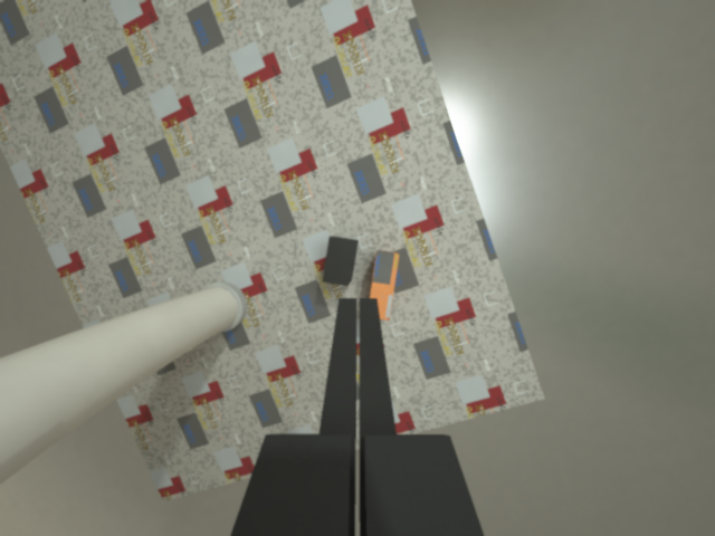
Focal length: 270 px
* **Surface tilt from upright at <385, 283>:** 90°
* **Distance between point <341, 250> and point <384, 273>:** 73 millimeters
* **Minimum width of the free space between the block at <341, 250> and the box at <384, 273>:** 34 millimeters
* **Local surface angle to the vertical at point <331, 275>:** 90°
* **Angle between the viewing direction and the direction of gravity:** 8°
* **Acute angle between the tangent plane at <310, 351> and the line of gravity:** 90°
